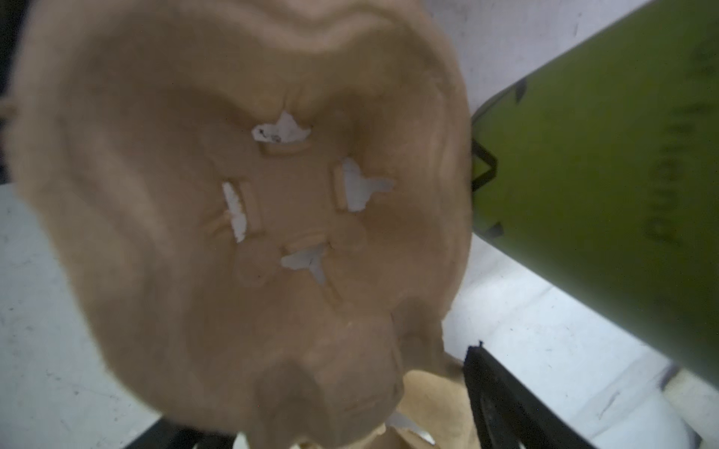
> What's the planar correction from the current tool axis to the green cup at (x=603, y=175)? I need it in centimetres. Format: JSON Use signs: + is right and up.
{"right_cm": 4, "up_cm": 7}
